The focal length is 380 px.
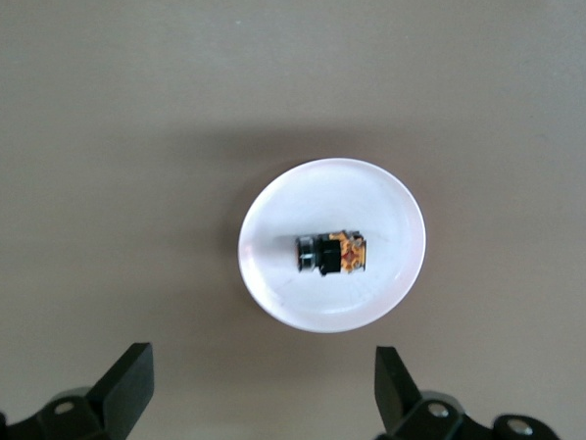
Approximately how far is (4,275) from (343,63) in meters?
0.394

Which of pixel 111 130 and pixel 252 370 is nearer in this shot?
pixel 111 130

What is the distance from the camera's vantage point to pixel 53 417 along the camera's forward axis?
0.333 feet

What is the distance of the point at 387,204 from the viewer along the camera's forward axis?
379mm

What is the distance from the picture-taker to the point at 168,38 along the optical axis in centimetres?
32.3

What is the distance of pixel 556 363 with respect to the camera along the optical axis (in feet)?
1.498

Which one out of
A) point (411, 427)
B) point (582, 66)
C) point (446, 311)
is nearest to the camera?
point (411, 427)

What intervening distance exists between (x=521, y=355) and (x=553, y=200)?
0.191 m

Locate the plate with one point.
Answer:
[388,217]

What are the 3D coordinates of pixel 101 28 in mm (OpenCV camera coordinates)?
(-163, -162, 318)

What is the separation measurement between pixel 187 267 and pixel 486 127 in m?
0.327

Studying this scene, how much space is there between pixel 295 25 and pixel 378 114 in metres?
0.108

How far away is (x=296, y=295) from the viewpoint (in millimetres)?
406

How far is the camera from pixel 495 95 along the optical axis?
0.355 meters

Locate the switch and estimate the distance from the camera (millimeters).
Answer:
(331,254), 362 millimeters

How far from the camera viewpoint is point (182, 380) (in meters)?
0.432

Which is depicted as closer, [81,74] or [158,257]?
[81,74]

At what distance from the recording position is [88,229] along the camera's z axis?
1.218 ft

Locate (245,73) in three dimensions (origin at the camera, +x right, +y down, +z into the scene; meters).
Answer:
(-0.042, -0.131, 0.336)
